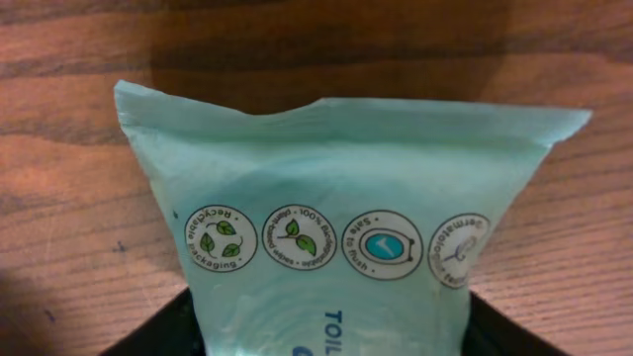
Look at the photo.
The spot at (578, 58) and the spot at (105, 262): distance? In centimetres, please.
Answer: 13.4
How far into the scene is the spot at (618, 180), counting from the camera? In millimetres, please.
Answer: 83
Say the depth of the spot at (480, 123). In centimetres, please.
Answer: 7.3
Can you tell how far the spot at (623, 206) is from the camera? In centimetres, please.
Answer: 8.6
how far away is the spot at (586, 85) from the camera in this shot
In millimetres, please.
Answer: 75
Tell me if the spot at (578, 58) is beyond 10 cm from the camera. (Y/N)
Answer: N
